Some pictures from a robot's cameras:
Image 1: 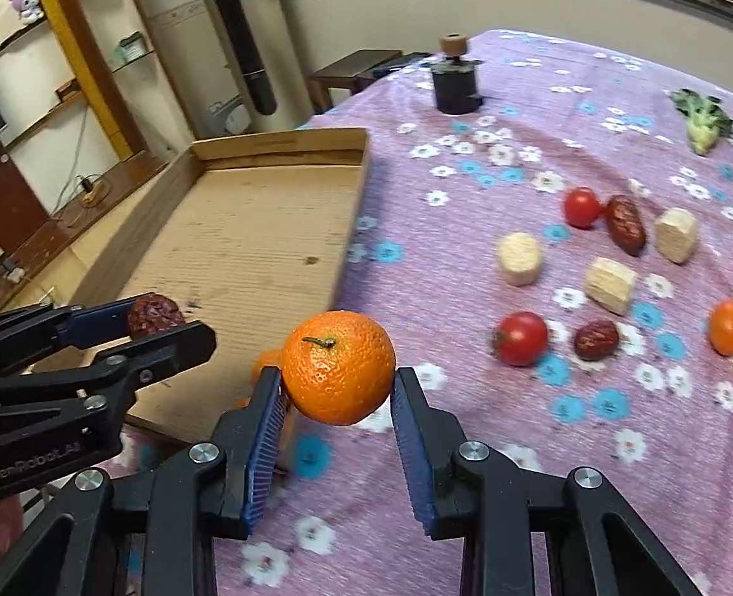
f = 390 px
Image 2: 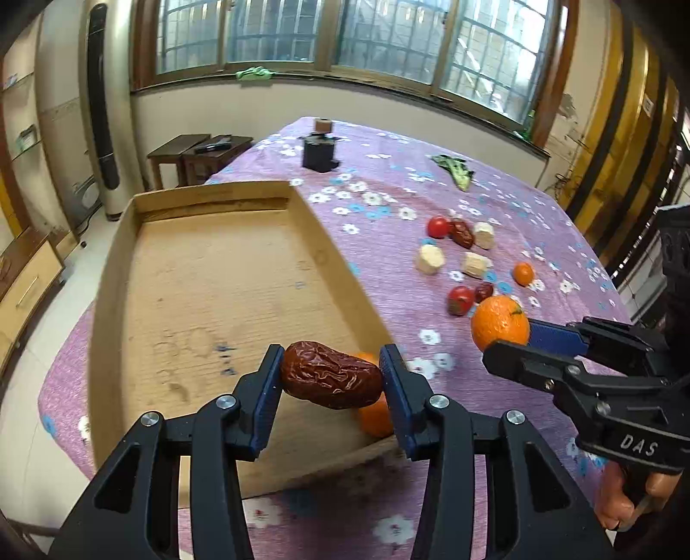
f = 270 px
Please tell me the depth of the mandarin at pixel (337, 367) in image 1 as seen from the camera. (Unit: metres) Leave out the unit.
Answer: 0.108
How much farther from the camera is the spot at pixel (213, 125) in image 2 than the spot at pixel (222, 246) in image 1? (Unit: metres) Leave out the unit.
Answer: 1.003
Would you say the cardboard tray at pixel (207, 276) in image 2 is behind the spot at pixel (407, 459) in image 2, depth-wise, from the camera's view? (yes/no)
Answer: Yes
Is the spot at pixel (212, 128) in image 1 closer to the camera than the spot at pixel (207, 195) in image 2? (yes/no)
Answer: No
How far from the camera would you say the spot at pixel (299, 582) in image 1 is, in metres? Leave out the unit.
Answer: 0.152
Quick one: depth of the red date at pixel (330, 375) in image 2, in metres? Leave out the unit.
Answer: 0.101
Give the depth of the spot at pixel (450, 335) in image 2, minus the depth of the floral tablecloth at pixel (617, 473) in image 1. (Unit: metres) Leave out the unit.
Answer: 0.077
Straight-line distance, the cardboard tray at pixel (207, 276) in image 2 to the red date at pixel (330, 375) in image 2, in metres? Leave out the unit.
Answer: 0.176
